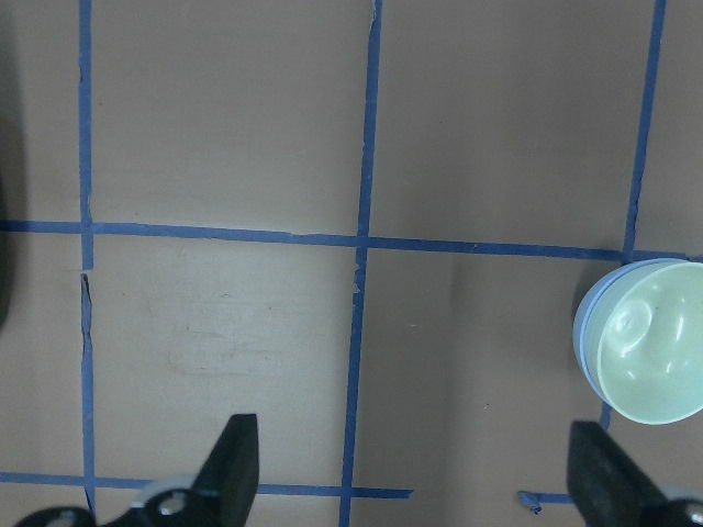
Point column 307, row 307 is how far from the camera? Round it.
46 centimetres.
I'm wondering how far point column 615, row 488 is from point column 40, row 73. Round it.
50 centimetres.
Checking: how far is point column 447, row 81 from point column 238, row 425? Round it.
38 centimetres.
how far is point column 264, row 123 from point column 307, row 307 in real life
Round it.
17 centimetres.
